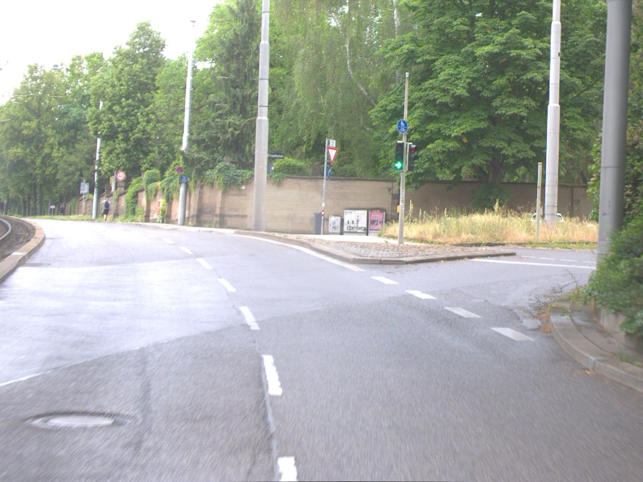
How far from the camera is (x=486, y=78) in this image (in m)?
59.7

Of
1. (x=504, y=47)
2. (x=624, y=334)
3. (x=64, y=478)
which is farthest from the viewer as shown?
(x=504, y=47)

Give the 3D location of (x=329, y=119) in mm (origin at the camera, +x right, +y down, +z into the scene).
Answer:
(399, -5912, 67308)

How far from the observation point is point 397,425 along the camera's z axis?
10.1 metres

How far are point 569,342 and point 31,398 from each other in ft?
24.7

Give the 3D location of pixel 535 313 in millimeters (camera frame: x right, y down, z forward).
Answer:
(3057, 1038, 19687)

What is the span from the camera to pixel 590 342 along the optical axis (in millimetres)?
15533

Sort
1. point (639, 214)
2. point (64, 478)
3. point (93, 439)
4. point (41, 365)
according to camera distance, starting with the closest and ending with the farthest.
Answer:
point (64, 478) → point (93, 439) → point (41, 365) → point (639, 214)

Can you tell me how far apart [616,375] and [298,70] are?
64.5 metres

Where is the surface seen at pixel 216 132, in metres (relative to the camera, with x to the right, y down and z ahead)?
(-5.44, -5.59, 71.27)

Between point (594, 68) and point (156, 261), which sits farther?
point (594, 68)

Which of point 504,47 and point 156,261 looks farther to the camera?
point 504,47

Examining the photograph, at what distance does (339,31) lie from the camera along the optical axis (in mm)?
65337

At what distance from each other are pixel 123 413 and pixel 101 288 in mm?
11209

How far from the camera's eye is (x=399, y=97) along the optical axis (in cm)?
6324

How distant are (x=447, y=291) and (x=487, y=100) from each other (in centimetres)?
3834

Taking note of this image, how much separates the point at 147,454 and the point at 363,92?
190ft

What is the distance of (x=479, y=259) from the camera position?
31506mm

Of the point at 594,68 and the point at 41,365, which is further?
the point at 594,68

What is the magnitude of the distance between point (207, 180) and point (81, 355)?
188ft

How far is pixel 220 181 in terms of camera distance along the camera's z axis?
228 feet

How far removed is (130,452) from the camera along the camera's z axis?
884cm

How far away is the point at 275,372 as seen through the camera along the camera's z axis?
13.1 metres
